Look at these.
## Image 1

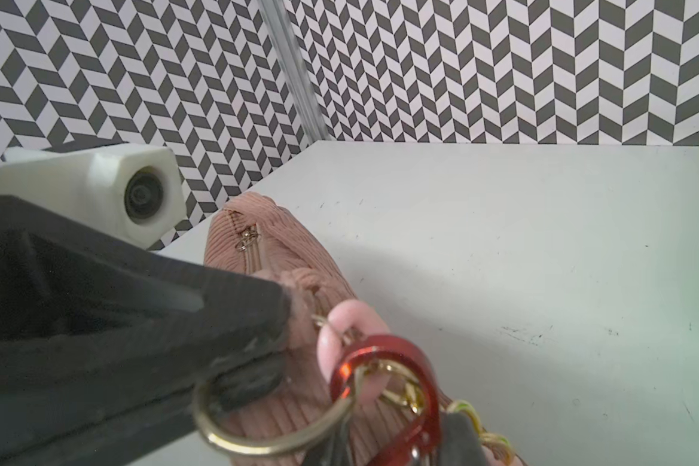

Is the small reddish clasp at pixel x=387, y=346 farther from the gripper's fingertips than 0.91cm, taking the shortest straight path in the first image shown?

Yes.

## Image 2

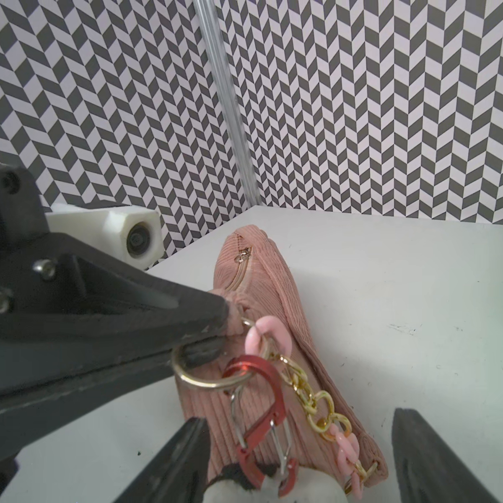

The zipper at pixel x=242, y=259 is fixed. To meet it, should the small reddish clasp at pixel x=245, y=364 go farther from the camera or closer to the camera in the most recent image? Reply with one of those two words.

Farther.

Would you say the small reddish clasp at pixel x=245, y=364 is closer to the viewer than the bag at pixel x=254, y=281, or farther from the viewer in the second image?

Closer.

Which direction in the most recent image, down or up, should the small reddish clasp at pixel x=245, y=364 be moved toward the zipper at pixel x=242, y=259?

Up.

